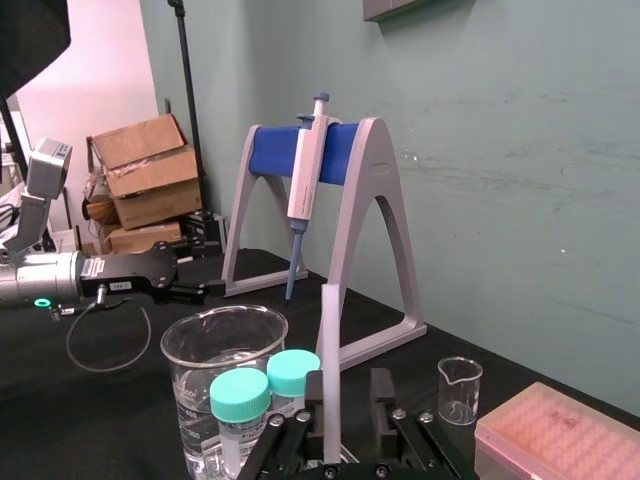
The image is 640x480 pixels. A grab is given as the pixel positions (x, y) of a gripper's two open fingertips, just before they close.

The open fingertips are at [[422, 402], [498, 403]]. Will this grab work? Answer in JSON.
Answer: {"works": true}

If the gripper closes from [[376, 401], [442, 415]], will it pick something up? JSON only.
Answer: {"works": false, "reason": "finger_hits_object"}

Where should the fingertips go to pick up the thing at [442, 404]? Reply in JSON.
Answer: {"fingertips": [[425, 390], [491, 401]]}

